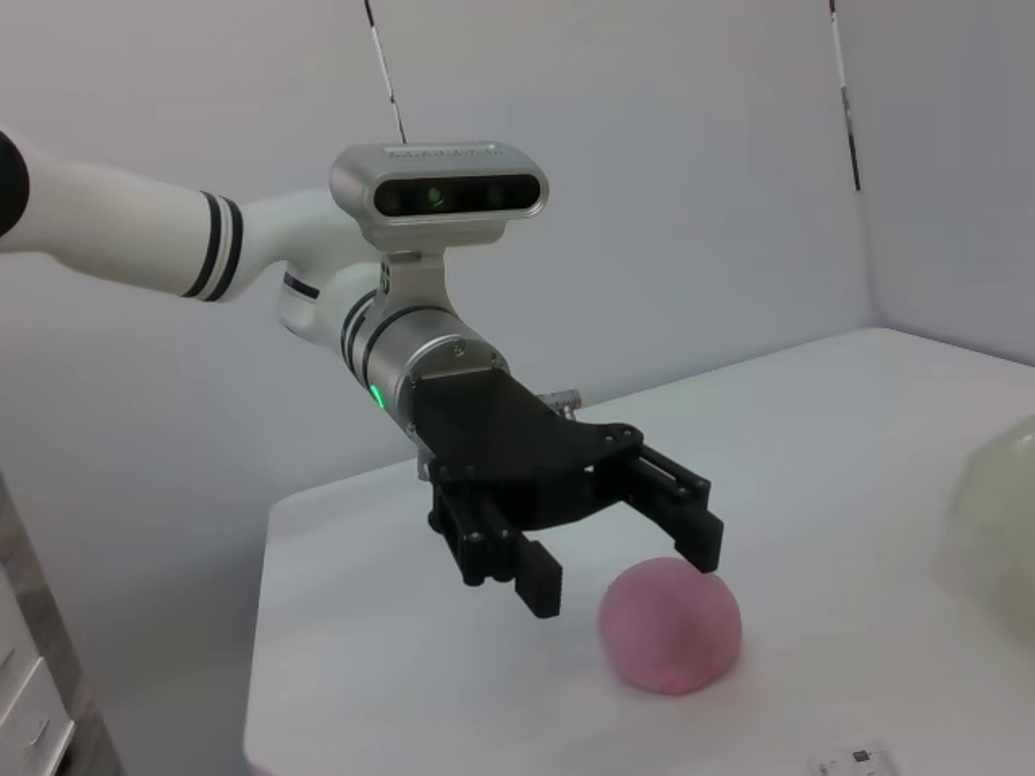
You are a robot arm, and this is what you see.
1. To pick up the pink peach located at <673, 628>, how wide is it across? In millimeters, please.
68 mm
